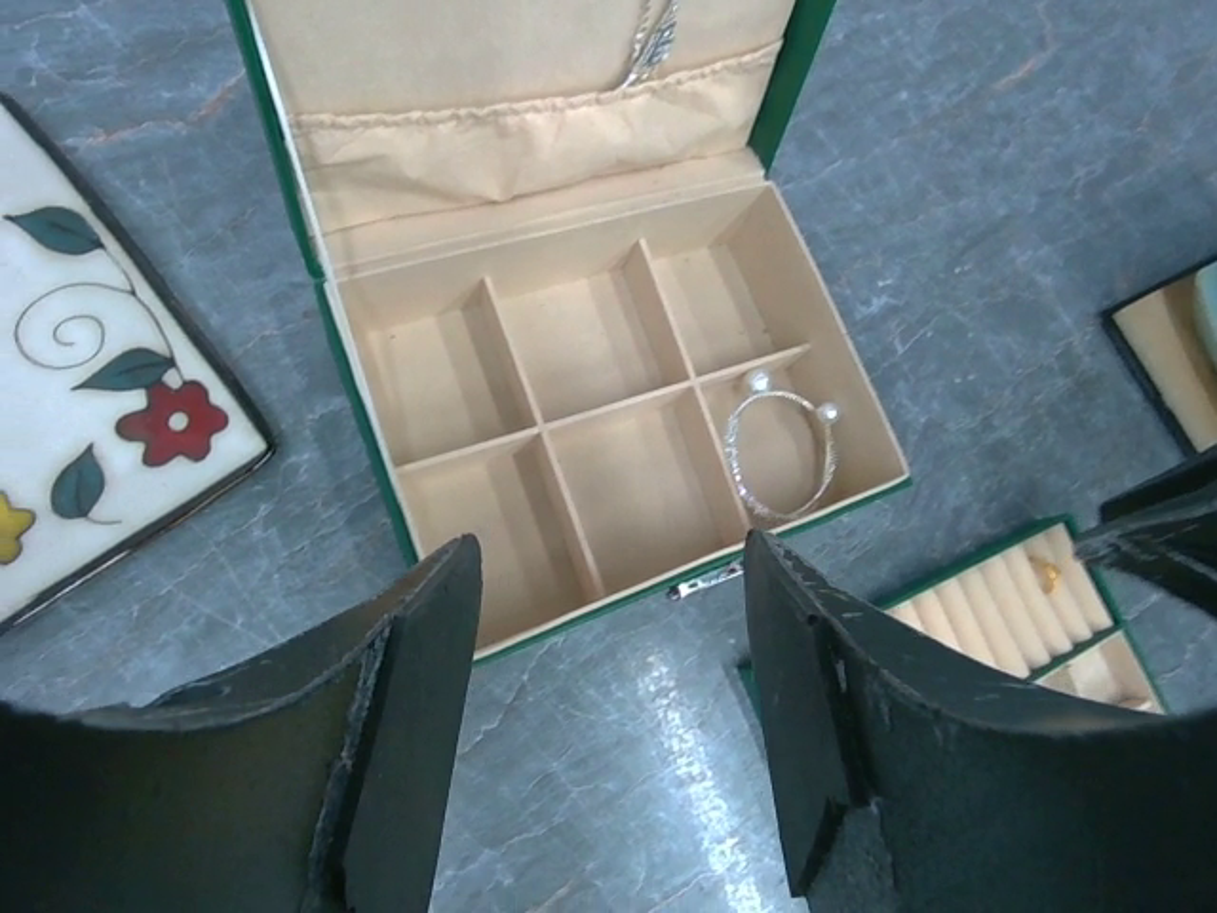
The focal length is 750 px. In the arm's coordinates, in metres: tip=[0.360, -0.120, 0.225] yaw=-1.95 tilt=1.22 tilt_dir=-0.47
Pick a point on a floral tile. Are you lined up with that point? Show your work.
Floral tile: pixel (128, 428)
Spot straight below the gripper: (525, 629)
Gap right in the picture ≈ -0.168 m
Gap up in the picture ≈ 0.084 m
Picture right, in the arm's axes = (cos(yaw), sin(yaw)) = (cos(-1.95), sin(-1.95)) = (-0.370, -0.929)
Picture up, in the arm's axes = (-sin(yaw), cos(yaw)) = (0.929, -0.370)
Move = gap right × picture right + gap up × picture up = -0.168 × (-0.370, -0.929) + 0.084 × (0.929, -0.370) = (0.140, 0.125) m
Goal = tip + move = (0.360, -0.120) + (0.140, 0.125) = (0.500, 0.005) m
Length of the move = √(0.140² + 0.125²) = 0.188 m
Lined up (within 0.02 m)? 0.188 ≥ 0.02, so no
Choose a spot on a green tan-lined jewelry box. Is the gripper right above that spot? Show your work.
Green tan-lined jewelry box: pixel (556, 257)
Spot straight below the gripper: (525, 629)
Gap right in the picture ≈ 0.011 m
Gap up in the picture ≈ 0.180 m
Picture right, in the arm's axes = (cos(yaw), sin(yaw)) = (cos(-1.95), sin(-1.95)) = (-0.370, -0.929)
Picture up, in the arm's axes = (-sin(yaw), cos(yaw)) = (0.929, -0.370)
Move = gap right × picture right + gap up × picture up = 0.011 × (-0.370, -0.929) + 0.180 × (0.929, -0.370) = (0.163, -0.077) m
Goal = tip + move = (0.360, -0.120) + (0.163, -0.077) = (0.523, -0.197) m
Length of the move = √(0.163² + (-0.077)²) = 0.180 m
Lined up (within 0.02 m)? 0.180 ≥ 0.02, so no
